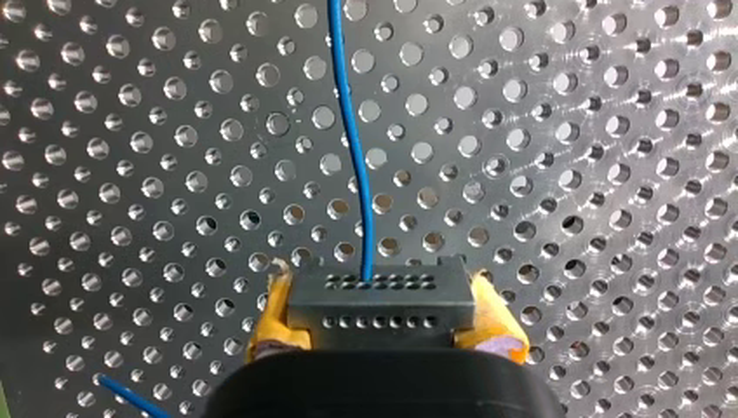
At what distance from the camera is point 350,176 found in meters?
0.23

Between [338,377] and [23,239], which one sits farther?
[23,239]

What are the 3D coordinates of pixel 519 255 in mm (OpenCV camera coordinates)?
(66, 14, 233)

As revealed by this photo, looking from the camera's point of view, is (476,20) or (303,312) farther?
(476,20)

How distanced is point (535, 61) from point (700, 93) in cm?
6.8

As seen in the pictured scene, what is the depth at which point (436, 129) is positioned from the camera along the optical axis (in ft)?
0.72

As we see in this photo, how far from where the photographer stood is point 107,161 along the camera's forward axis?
231mm

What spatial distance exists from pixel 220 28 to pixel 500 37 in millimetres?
113

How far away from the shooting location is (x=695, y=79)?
211 millimetres

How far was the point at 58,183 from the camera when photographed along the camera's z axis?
0.23m

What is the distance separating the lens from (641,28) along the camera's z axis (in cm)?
20.7

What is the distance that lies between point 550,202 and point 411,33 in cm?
9.3

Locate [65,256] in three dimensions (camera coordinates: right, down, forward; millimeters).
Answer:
(-141, 15, 243)

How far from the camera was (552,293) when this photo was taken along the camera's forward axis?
23.9 cm

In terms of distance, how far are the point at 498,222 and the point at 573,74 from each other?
0.07 m

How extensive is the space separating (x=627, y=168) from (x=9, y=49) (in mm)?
265

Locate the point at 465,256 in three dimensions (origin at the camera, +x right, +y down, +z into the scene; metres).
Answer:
(0.043, 0.015, 0.237)

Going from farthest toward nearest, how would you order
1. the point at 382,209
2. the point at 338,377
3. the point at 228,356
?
the point at 228,356 → the point at 382,209 → the point at 338,377

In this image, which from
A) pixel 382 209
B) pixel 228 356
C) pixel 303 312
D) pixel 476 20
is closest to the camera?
pixel 303 312

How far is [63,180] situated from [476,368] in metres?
0.22

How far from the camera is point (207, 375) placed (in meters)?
0.26

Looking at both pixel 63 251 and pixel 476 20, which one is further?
pixel 63 251

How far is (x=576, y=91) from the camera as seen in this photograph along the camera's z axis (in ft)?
0.70
